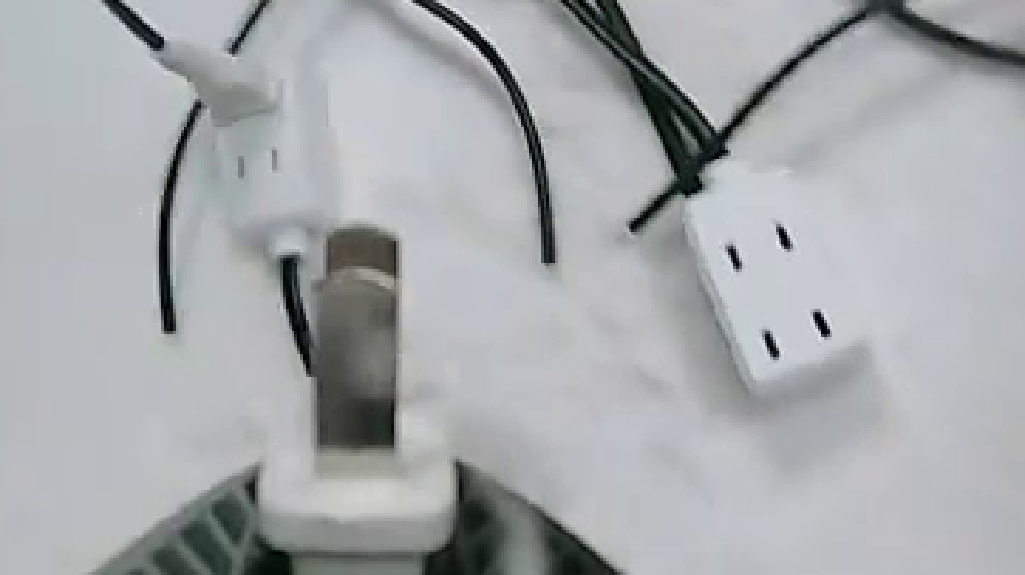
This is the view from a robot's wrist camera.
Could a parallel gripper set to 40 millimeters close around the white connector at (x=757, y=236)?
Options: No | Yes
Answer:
Yes
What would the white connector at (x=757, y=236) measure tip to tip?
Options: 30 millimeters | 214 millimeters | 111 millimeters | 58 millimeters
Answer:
58 millimeters
